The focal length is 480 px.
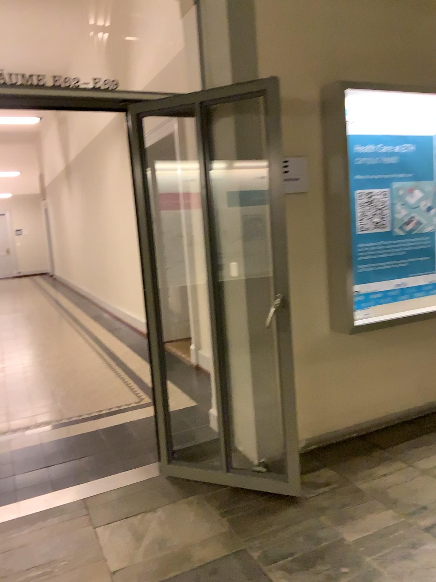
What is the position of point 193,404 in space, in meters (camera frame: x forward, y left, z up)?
(3.71, 0.18, -0.92)

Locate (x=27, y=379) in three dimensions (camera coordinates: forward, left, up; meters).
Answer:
(4.74, 1.86, -0.93)

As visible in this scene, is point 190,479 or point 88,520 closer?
point 88,520

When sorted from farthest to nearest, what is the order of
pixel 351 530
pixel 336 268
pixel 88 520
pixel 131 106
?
1. pixel 336 268
2. pixel 131 106
3. pixel 88 520
4. pixel 351 530

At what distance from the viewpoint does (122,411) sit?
3869 mm

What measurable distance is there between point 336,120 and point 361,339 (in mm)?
1394

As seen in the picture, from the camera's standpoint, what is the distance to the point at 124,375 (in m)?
4.78

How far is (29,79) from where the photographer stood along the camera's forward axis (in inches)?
101

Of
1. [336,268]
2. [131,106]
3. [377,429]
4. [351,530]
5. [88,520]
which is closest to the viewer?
[351,530]

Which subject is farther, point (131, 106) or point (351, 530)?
point (131, 106)

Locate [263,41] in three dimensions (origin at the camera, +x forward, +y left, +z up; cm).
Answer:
(270, -26, 136)

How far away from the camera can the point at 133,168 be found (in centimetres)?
269

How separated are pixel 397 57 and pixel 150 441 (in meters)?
3.01

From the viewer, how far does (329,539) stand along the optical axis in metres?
2.19

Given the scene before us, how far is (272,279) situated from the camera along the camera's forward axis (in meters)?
2.35

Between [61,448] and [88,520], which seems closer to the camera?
[88,520]

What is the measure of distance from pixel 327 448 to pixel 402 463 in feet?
1.49

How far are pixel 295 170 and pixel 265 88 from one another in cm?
70

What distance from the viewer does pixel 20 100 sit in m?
2.51

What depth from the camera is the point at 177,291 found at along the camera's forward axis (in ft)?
15.7

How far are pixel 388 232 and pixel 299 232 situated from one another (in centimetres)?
66

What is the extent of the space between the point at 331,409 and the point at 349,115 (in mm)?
1848

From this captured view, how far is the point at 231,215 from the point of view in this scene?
281 centimetres
